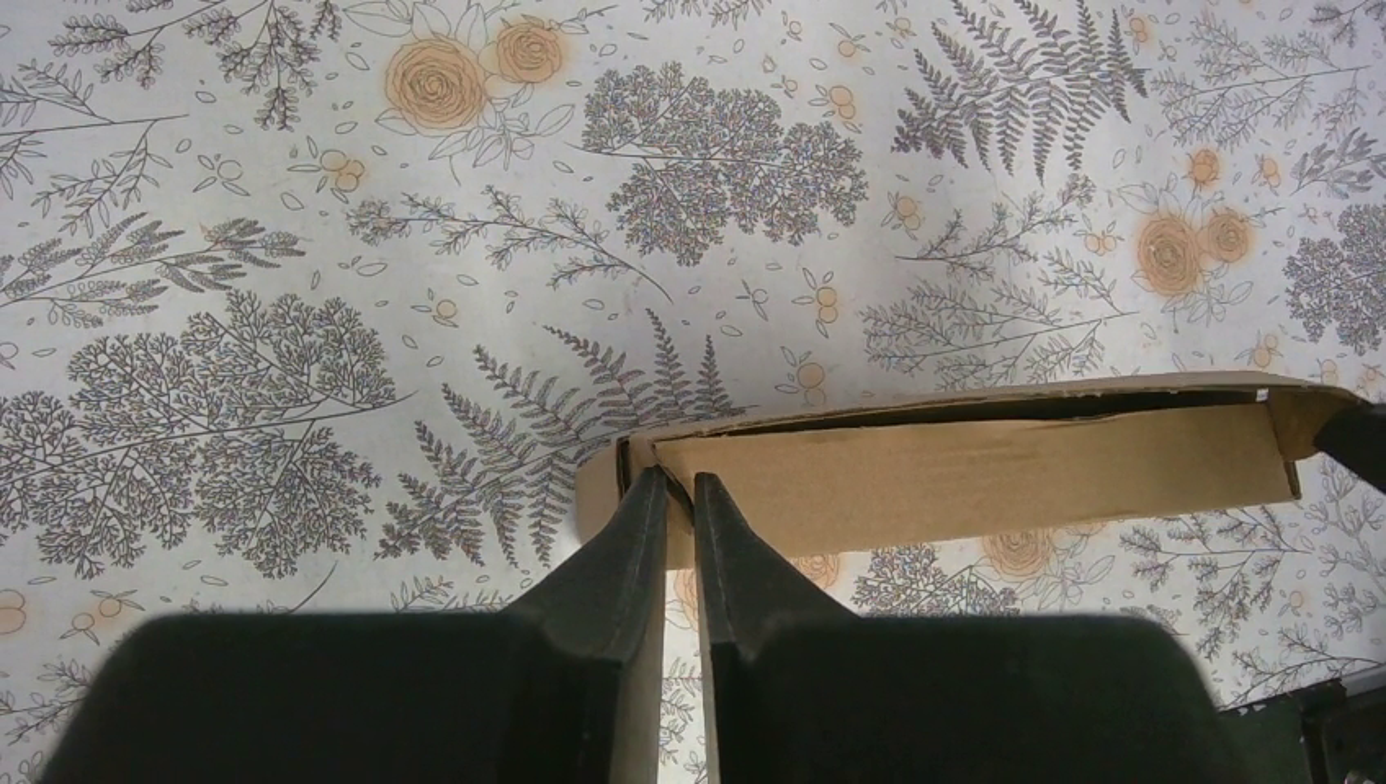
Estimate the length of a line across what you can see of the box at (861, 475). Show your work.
Physical size ≈ 23.9 cm
Edges: (577, 507), (1323, 424)
Apparent size = √((1323 - 577)² + (507 - 424)²) = 751 px
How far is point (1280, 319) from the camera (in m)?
0.380
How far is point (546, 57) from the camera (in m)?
0.296
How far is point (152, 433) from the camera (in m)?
0.254
